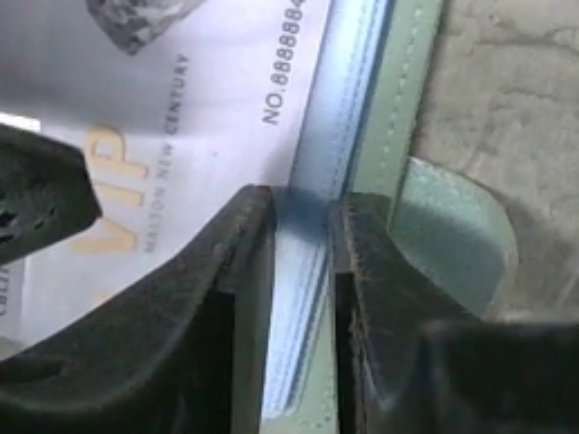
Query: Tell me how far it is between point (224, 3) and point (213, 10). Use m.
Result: 0.002 meters or so.
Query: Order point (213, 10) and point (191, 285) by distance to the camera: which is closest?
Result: The nearer one is point (191, 285).
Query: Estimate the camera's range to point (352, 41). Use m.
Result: Somewhere near 0.138 meters.
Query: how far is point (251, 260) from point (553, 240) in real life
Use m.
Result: Around 0.054 meters.
